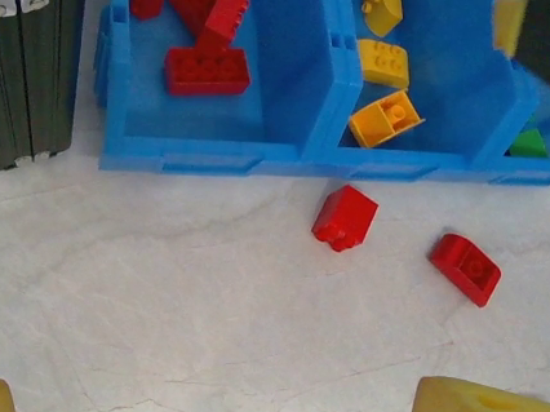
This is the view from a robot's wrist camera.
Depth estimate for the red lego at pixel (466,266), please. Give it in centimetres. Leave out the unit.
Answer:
43.2
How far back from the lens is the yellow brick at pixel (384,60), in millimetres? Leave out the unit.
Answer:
461
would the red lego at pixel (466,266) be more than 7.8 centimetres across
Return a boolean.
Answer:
false
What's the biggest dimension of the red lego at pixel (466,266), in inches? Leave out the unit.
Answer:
2.4
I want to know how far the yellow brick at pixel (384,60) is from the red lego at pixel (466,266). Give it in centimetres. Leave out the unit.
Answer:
19.7
